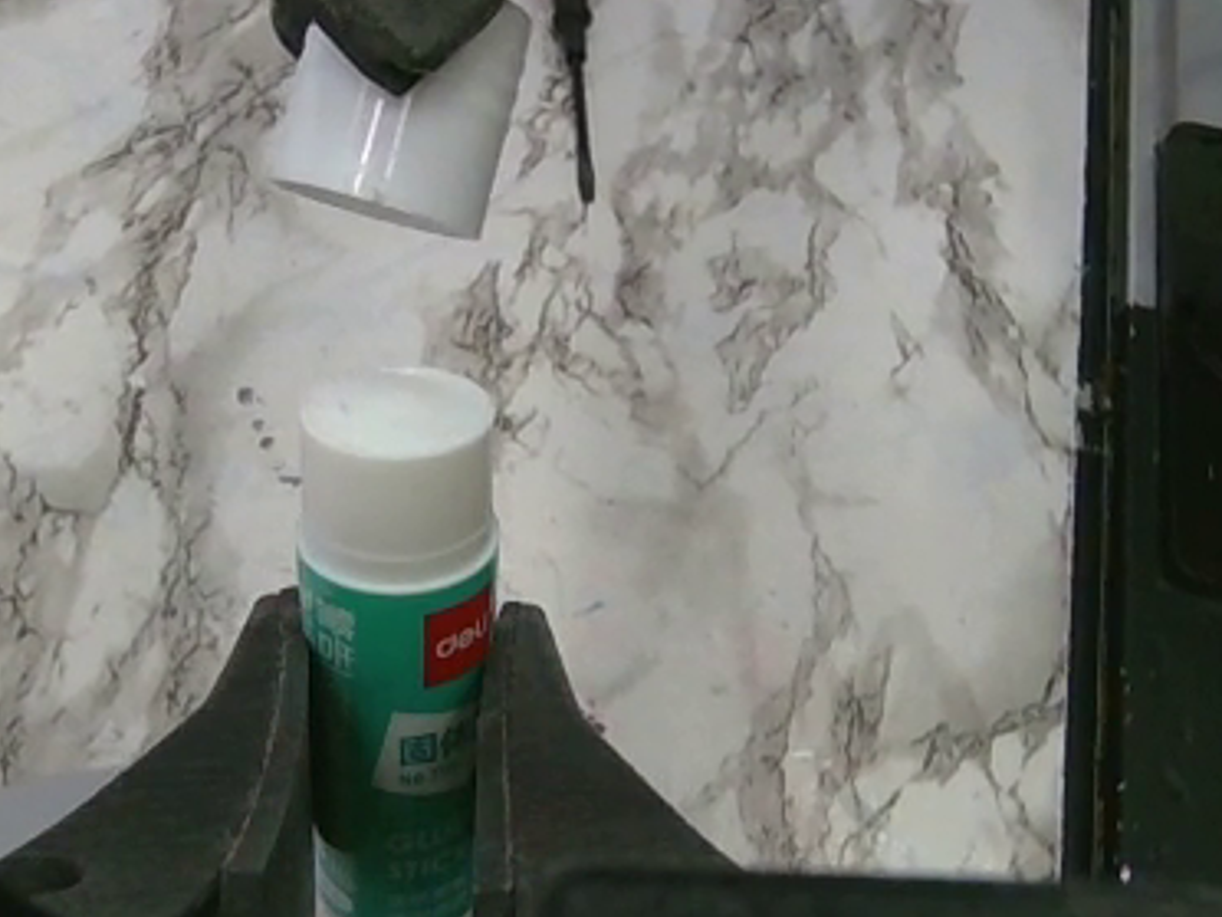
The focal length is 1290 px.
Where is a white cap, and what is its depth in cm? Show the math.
Pixel: (408, 159)
Edge pixels: (293, 72), (506, 127)
Size in the image = √((506 - 293)² + (127 - 72)²) = 220 px
Real size ≈ 1.9 cm
Depth = focal length · real size / size in the image = 1290 · 1.9 / 220 = 11.1 cm
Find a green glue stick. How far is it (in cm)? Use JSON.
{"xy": [402, 540], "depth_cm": 11.5}
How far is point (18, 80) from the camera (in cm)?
49.6
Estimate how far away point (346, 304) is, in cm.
45.1
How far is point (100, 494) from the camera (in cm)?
41.2
